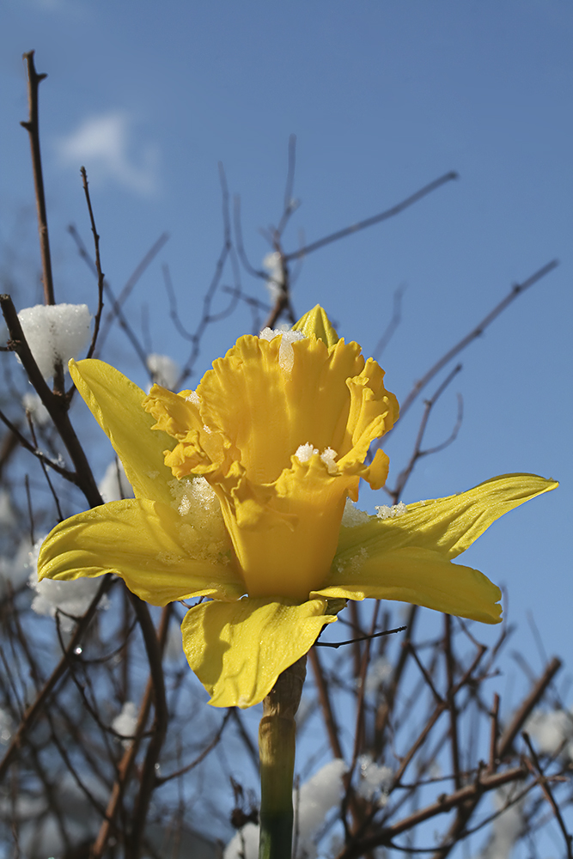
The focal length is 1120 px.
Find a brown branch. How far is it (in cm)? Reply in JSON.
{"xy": [39, 176], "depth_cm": 27.7}
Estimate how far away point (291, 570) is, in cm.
20.7
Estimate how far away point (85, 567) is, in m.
0.205
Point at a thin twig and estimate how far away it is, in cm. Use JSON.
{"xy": [97, 265], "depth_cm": 26.3}
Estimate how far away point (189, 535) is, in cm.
21.4
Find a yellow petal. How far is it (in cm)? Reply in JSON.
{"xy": [444, 519], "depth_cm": 21.9}
